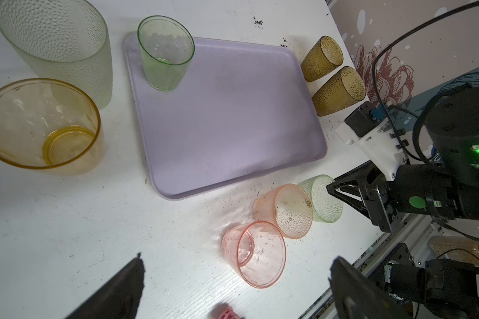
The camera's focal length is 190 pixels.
Projected onto the approach axis, the distance from the fingertips to the tray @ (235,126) comes to 28.8 cm.
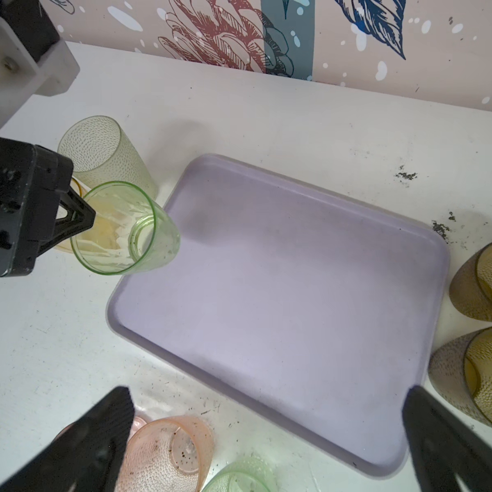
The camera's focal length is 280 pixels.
Projected onto the approach axis, the distance from the fingertips to the lavender rectangular plastic tray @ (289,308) comes to 21.1 cm.
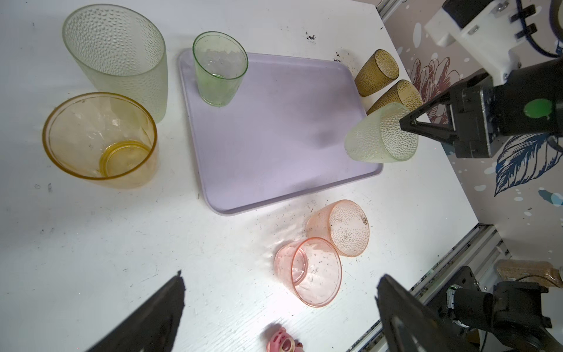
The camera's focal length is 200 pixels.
Projected onto the approach axis, the distance from the fingertips to the tray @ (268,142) comes to 27.6 cm.
